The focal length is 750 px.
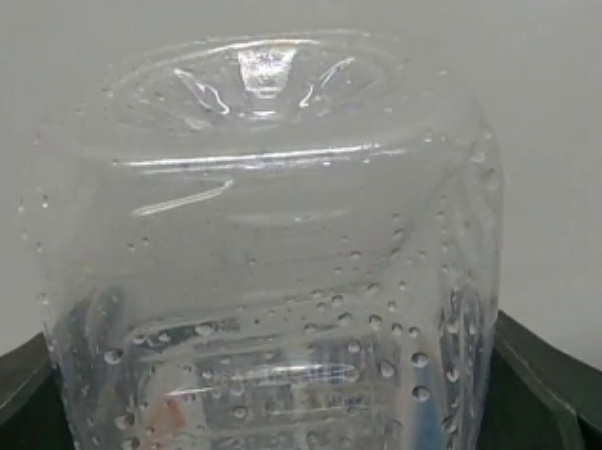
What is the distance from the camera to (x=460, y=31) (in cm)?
58.6

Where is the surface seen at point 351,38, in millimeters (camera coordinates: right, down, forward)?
(41, -153, 605)

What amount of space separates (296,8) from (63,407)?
52.8cm

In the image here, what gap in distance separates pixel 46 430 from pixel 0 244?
74.3 cm

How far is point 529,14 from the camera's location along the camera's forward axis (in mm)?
572

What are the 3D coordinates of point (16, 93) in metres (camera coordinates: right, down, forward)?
(-0.259, -0.120, 0.670)

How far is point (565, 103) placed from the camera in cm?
61.2

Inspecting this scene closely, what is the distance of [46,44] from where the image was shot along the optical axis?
636mm

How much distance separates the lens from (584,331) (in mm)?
755

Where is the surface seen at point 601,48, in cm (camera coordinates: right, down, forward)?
(23.7, -14.0, 58.1)

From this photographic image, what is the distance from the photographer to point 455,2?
0.57 meters

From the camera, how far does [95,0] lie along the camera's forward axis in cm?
60.7

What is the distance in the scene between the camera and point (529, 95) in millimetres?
612

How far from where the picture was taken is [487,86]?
0.61 metres
